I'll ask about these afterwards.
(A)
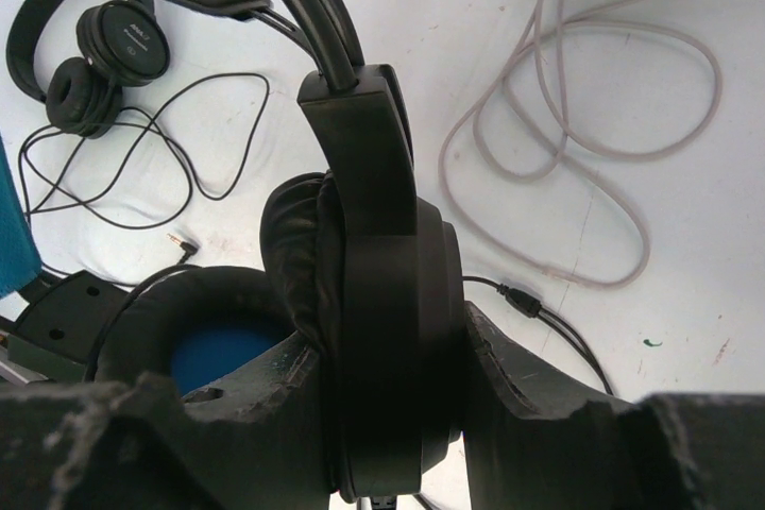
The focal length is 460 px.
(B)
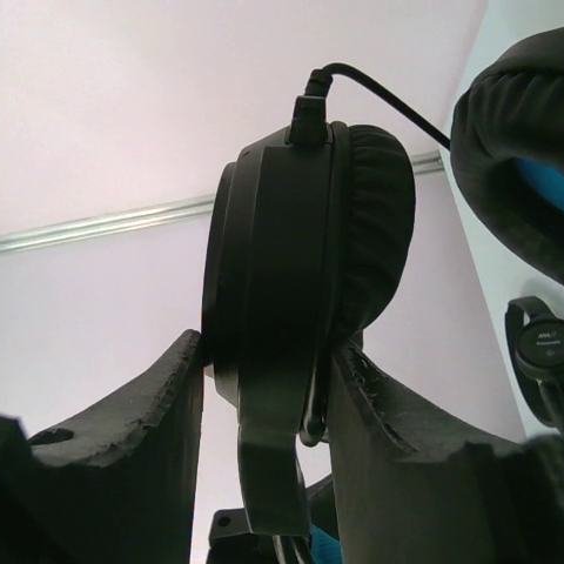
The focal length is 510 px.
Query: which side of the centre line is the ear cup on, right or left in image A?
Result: left
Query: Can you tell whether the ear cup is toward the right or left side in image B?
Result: right
